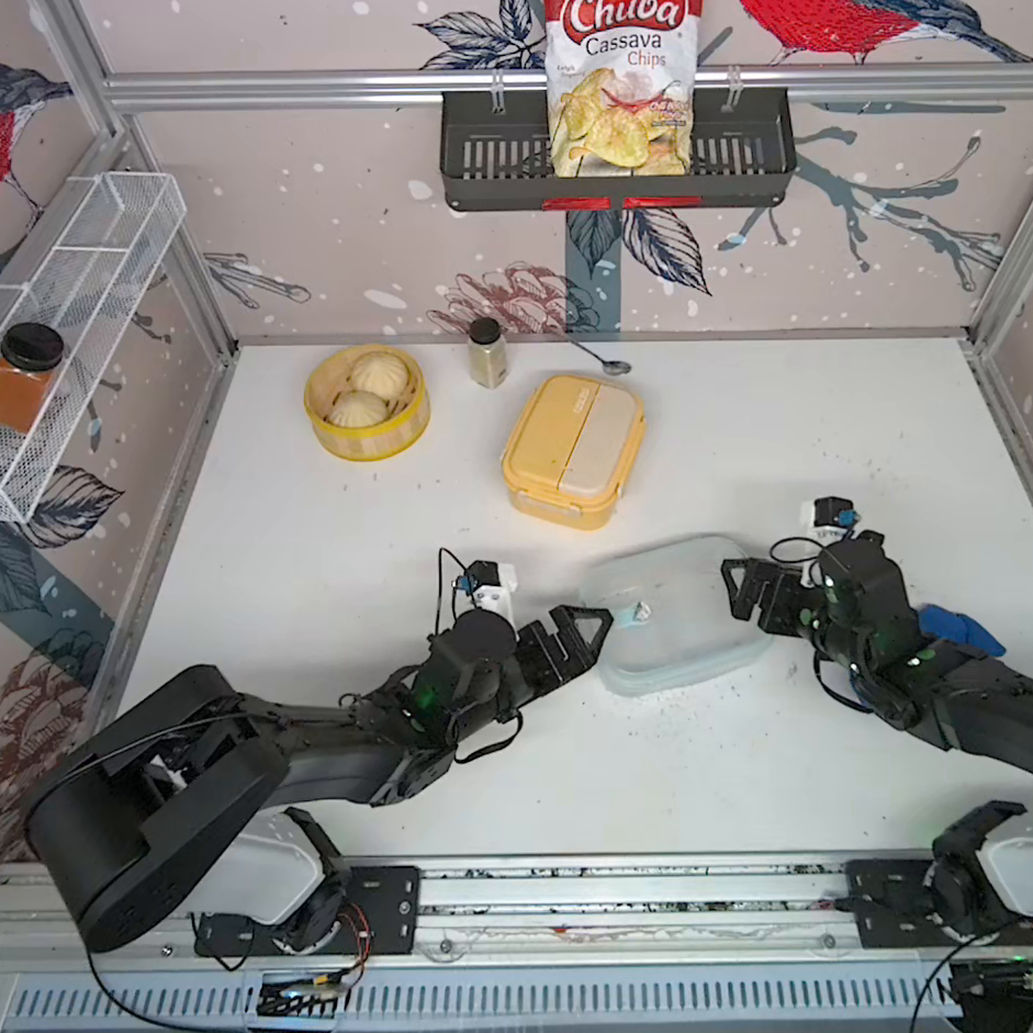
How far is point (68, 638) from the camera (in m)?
0.907
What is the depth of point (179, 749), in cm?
49.4
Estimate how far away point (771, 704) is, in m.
0.883
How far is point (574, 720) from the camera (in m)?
0.876
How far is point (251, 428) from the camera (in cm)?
113.2
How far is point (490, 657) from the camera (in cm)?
67.1
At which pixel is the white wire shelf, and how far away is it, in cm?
(42, 339), 68.0 cm
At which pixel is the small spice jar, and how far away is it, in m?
(486, 345), 1.112 m
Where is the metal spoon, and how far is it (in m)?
(614, 366), 1.184 m
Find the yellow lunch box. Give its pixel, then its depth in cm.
(569, 456), 98.9 cm
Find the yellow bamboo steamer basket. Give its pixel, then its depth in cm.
(362, 402), 108.0 cm
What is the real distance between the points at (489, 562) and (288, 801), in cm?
33.3
